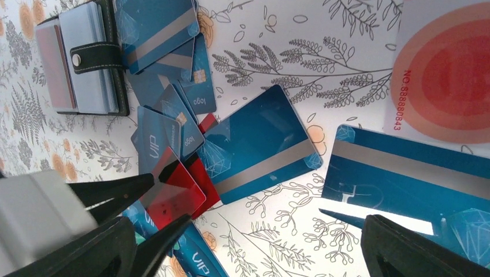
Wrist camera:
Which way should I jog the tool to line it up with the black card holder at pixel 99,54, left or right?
left
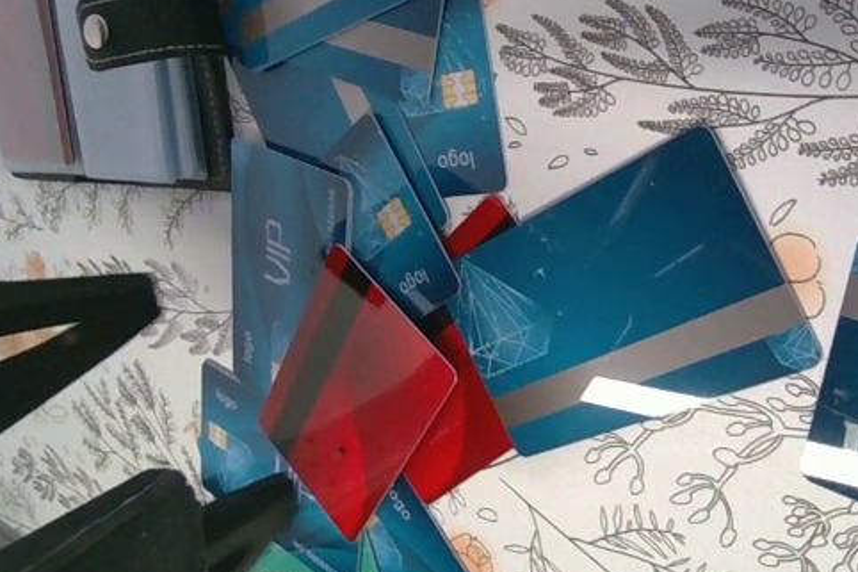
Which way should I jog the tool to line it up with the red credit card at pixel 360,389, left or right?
left
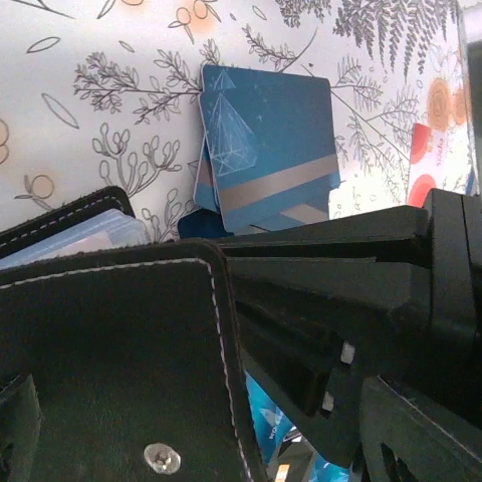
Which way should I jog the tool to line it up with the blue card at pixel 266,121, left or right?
right
